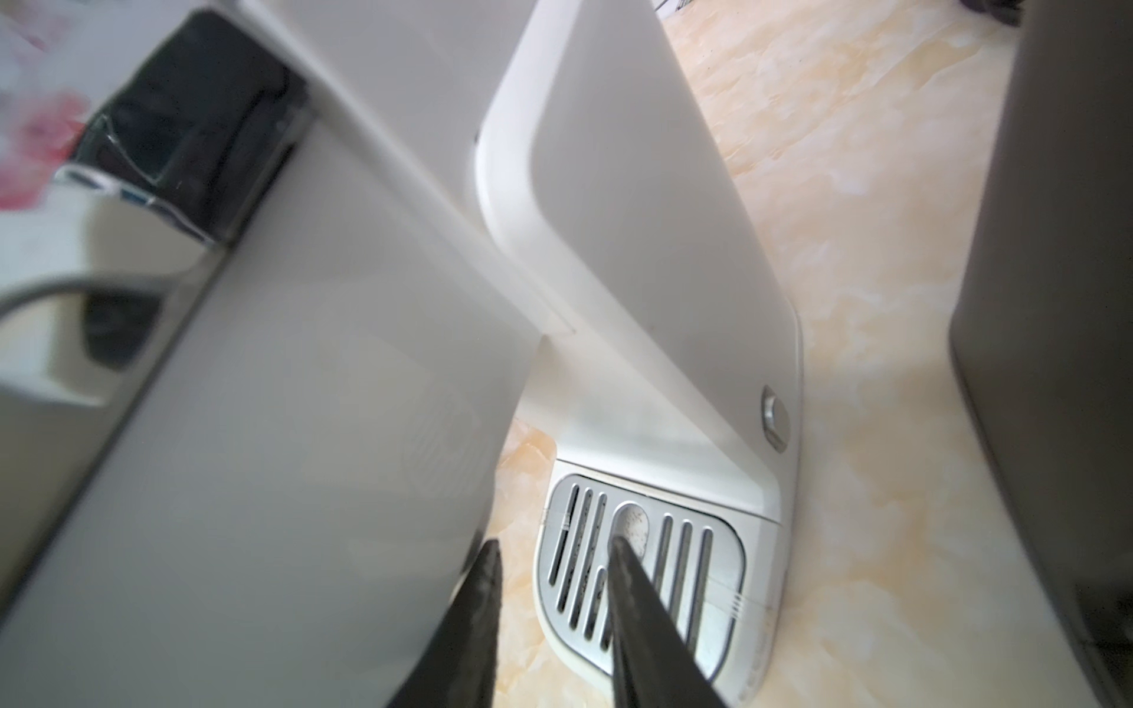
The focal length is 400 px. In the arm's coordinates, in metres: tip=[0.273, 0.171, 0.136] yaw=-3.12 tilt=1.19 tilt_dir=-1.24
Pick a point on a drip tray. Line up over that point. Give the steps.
Drip tray: at (686, 544)
Where the gripper would land: (556, 565)
Error right in the picture ≈ -0.004 m
Error up in the picture ≈ 0.019 m
Picture right, in the arm's axes = (cos(yaw), sin(yaw)) = (cos(-3.12), sin(-3.12)) = (-1.000, -0.022)
Picture up, in the arm's axes = (-sin(yaw), cos(yaw)) = (0.022, -1.000)
Move = error right * picture right + error up * picture up = -0.004 * (-1.000, -0.022) + 0.019 * (0.022, -1.000) = (0.004, -0.019) m
Target = tip + move = (0.273, 0.171) + (0.004, -0.019) = (0.277, 0.152) m
Length of the move = sqrt(0.004^2 + (-0.019)^2) = 0.019 m
Lined up before the move (within 0.02 m)? 0.019 < 0.02, so yes
